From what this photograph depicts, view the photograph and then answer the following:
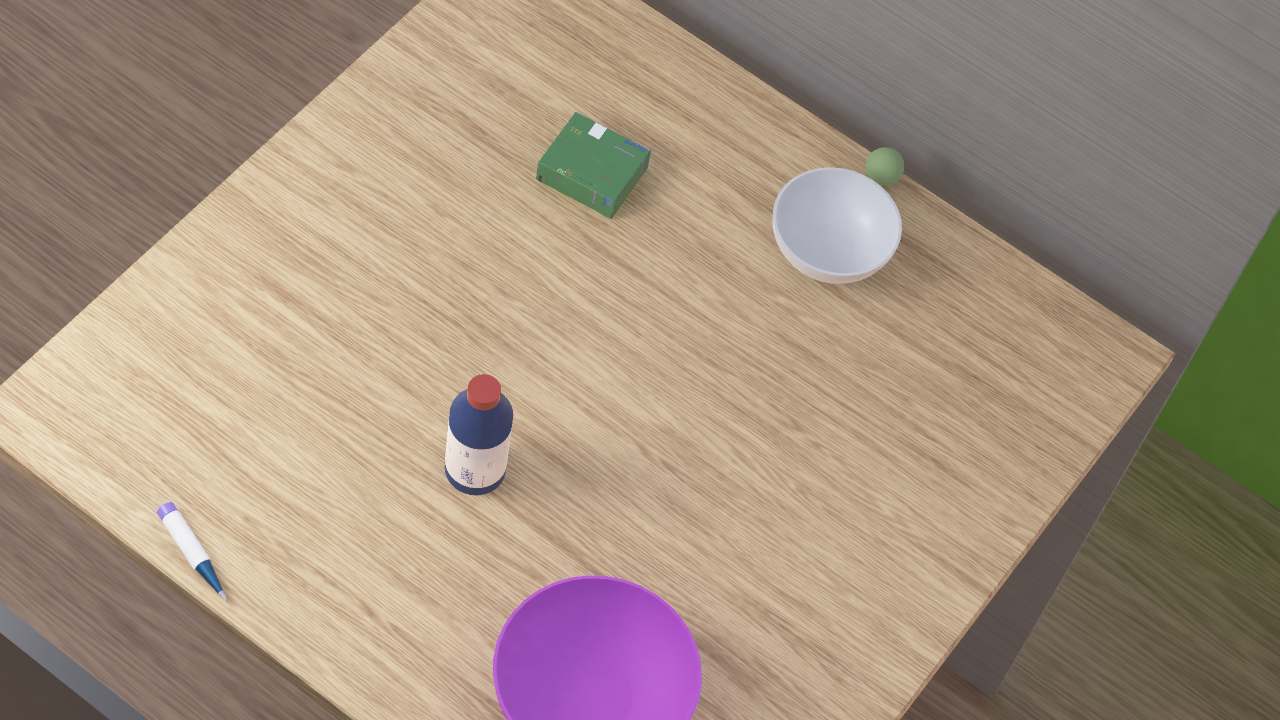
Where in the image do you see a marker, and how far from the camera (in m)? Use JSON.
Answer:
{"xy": [189, 545], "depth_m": 2.255}

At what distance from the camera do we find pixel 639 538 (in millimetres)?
2329

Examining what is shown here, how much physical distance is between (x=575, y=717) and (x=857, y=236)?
60.8cm

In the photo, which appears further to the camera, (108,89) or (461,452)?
(108,89)

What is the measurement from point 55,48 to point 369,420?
61.90 inches

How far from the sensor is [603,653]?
2259 millimetres

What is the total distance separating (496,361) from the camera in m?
2.411

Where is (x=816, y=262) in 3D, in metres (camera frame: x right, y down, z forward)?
(0.178, -0.098, 2.508)

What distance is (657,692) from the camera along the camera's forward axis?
88.11 inches

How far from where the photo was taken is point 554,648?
225.2 cm

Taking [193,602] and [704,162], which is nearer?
[193,602]

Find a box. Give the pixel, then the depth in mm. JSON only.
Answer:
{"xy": [593, 165], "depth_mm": 2506}

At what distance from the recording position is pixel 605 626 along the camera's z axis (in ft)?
7.418

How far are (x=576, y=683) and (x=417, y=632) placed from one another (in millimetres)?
152

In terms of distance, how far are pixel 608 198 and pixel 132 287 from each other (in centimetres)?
47.6

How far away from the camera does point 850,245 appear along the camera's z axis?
8.280ft

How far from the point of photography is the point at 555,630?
2.251 metres

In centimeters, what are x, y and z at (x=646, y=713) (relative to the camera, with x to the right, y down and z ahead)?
(0.6, 31.7, 223.2)

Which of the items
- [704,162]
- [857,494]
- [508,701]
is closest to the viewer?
[508,701]
